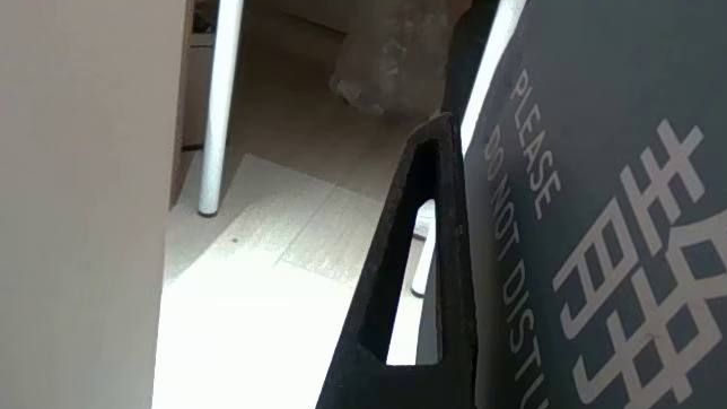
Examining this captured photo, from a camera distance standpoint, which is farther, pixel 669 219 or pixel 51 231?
pixel 51 231

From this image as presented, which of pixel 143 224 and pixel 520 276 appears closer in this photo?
pixel 520 276

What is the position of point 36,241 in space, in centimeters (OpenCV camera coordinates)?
(-19.9, 2.3, 47.3)

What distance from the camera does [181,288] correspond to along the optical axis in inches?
53.50

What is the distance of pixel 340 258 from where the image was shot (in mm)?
1529

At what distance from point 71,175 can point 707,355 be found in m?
0.453

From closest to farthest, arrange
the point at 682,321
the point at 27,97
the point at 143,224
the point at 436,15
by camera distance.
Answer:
the point at 682,321 < the point at 27,97 < the point at 143,224 < the point at 436,15

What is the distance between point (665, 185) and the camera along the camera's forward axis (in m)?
0.084

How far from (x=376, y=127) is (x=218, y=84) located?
0.684 m

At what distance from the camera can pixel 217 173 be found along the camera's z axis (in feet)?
4.887

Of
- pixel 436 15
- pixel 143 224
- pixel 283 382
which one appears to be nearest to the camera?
pixel 143 224

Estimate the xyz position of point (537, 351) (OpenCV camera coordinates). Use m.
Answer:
(0.024, 0.021, 0.100)

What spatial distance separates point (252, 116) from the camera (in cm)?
188.7

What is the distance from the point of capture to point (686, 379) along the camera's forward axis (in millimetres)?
72

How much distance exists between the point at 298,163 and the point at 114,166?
1.273m

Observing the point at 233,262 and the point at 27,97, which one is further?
the point at 233,262

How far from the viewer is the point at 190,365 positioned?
1.226 meters

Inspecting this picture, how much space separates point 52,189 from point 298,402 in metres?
0.826

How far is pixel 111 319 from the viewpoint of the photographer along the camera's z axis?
576mm

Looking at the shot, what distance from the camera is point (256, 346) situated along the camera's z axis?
4.239ft

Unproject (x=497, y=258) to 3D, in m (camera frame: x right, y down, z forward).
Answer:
(0.023, 0.009, 0.122)

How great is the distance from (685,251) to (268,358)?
1239 mm

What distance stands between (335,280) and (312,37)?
3.570 ft
